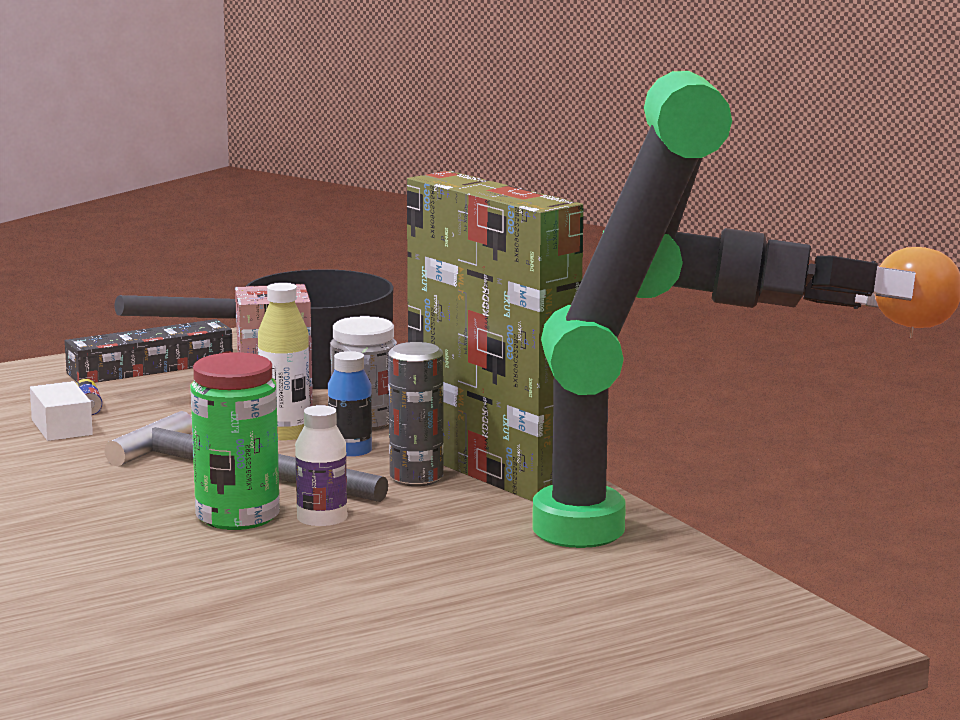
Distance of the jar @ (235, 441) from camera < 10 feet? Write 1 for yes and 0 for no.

1

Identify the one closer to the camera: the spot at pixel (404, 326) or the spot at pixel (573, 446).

the spot at pixel (573, 446)

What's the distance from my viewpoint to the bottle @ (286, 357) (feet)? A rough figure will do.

7 feet

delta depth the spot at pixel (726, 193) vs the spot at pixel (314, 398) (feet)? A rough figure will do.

11 feet

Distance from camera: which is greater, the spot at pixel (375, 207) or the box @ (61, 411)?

the spot at pixel (375, 207)

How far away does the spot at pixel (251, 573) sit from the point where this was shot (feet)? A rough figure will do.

6 feet

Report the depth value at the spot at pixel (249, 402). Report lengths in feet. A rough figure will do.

6 feet

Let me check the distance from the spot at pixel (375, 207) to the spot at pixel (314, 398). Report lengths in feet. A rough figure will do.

12 feet

